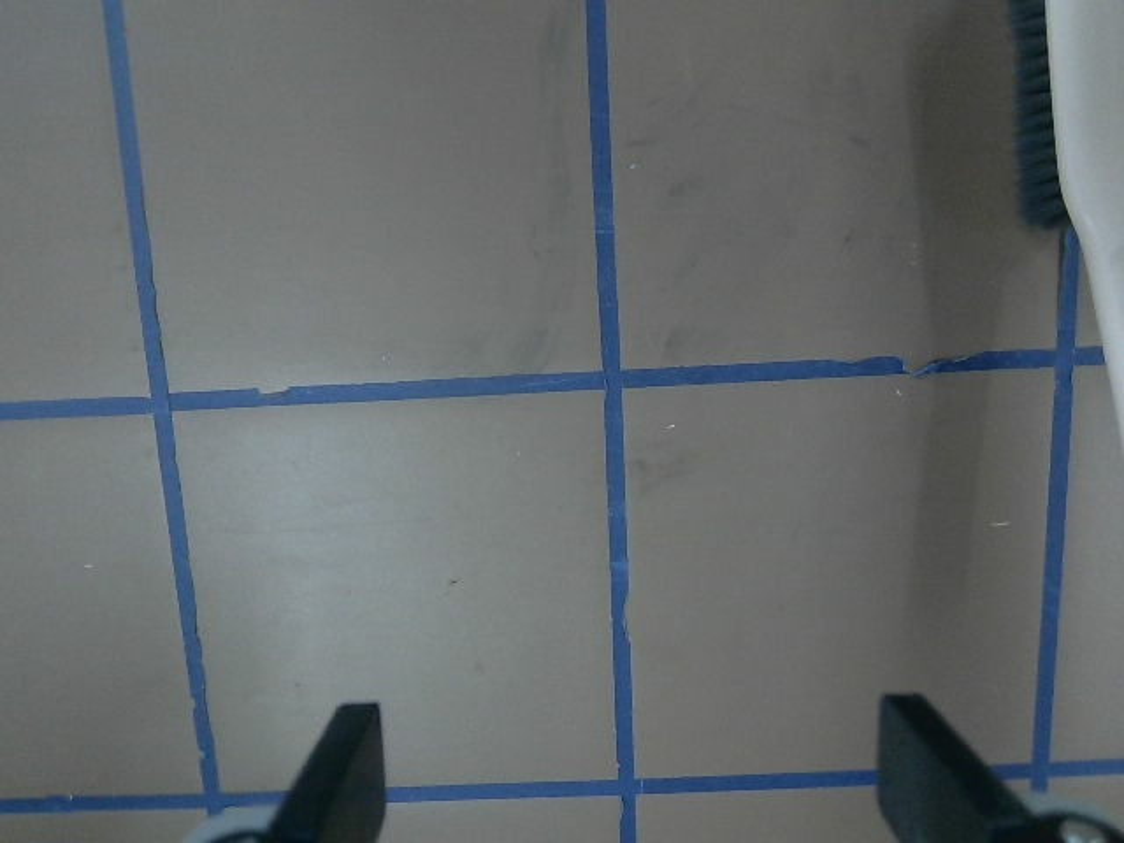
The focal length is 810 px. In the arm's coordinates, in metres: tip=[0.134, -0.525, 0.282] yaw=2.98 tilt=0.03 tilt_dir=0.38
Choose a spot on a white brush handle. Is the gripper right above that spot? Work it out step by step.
White brush handle: at (1098, 95)
Going straight down, the gripper lands at: (604, 470)
Error right in the picture: about 0.218 m
Error up in the picture: about 0.176 m
Picture right, in the arm's axes = (cos(yaw), sin(yaw)) = (cos(2.98), sin(2.98)) = (-0.987, 0.161)
Picture up, in the arm's axes = (-sin(yaw), cos(yaw)) = (-0.161, -0.987)
Move = error right * picture right + error up * picture up = 0.218 * (-0.987, 0.161) + 0.176 * (-0.161, -0.987) = (-0.244, -0.139) m
Target = tip + move = (0.134, -0.525) + (-0.244, -0.139) = (-0.110, -0.664) m
Length of the move = sqrt((-0.244)^2 + (-0.139)^2) = 0.281 m
Lined up (within 0.02 m)? 0.281 >= 0.02, so no
